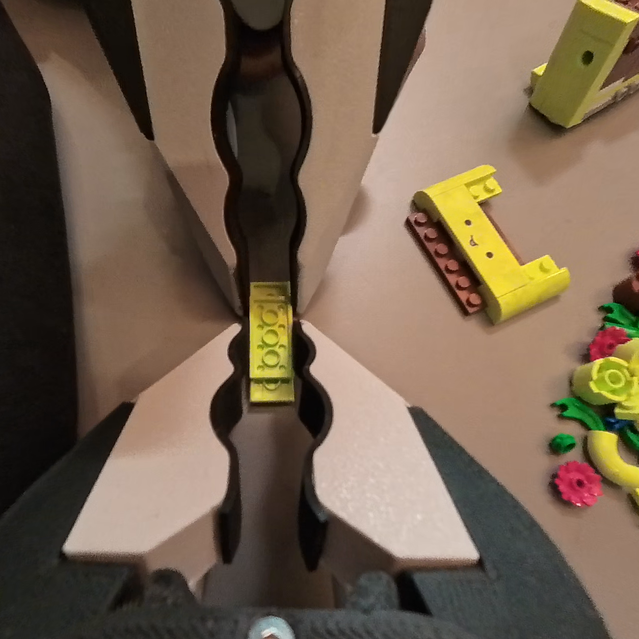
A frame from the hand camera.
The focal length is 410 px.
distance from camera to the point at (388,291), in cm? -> 17.2 centimetres
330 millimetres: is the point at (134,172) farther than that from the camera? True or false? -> false
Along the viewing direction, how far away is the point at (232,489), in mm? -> 70 millimetres
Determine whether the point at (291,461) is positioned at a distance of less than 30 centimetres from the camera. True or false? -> true
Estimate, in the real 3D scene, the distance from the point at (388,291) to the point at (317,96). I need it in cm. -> 7.6 centimetres
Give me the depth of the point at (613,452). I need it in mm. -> 150 millimetres
